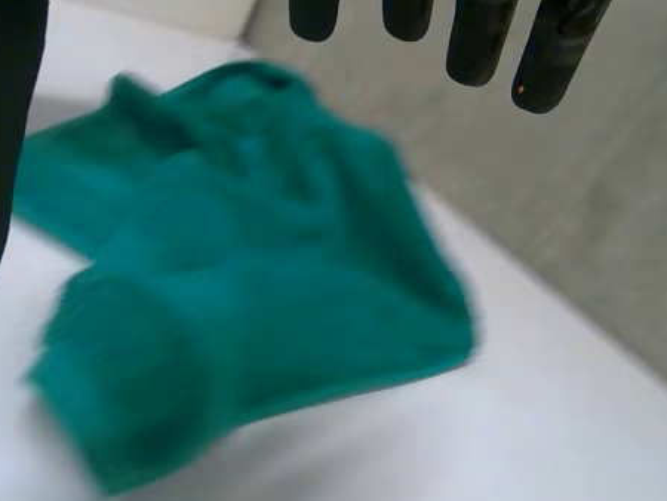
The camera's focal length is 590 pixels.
What distance separates the point at 521,116 from the camera? Tell me briefly. Answer: That's 68.1cm.
What distance separates the point at 301,476 from the camera? Tell me briefly. Answer: That's 28.4cm.
What distance separates the point at 261,33 from the camera? Tell me briefly. Answer: That's 92.1cm.
What distance separates the point at 54,220 from the camera? Tell me briefly. Answer: That's 35.2cm.
